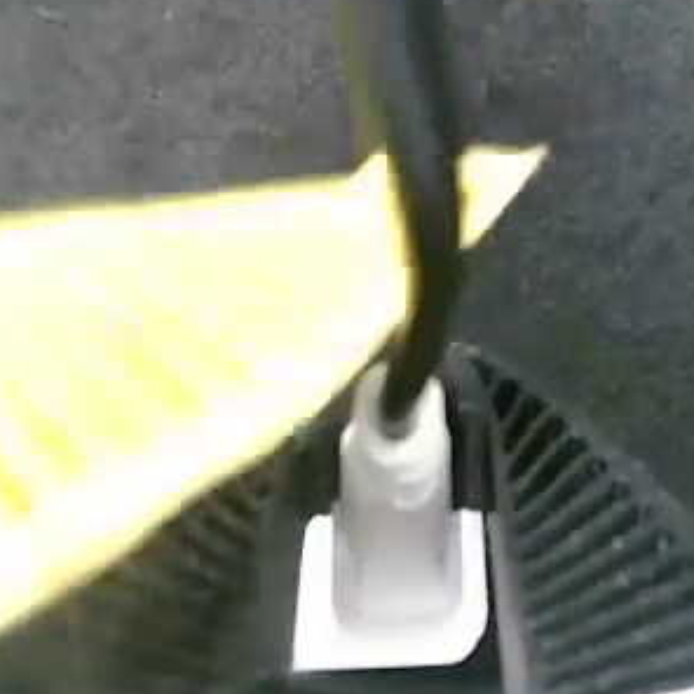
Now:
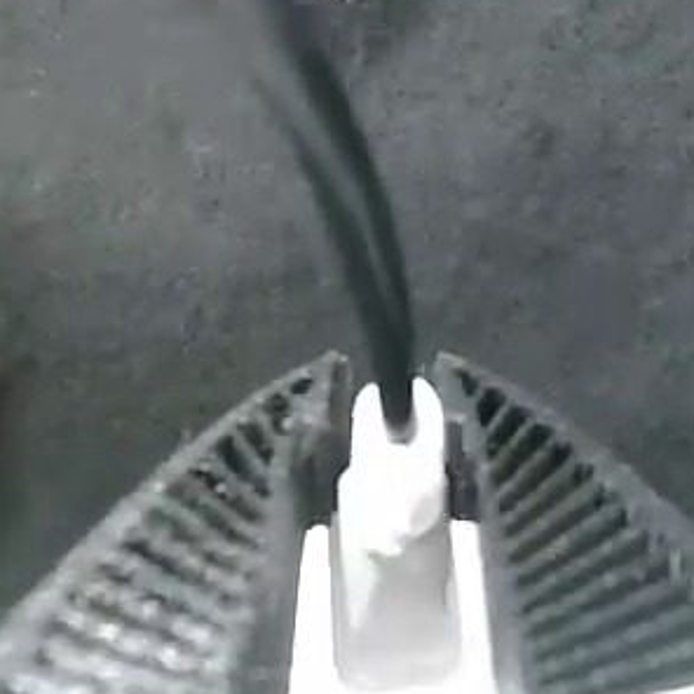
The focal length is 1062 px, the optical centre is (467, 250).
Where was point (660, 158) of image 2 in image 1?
out of view
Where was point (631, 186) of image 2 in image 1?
out of view
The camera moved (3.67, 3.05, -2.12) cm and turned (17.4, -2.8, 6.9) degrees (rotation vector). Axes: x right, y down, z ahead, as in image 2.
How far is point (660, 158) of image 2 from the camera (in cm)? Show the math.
Same point in image 1: out of view, so can't triangulate
Estimated depth ≈ 16.8 cm
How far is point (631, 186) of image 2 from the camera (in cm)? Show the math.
Same point in image 1: out of view, so can't triangulate
Estimated depth ≈ 16.8 cm
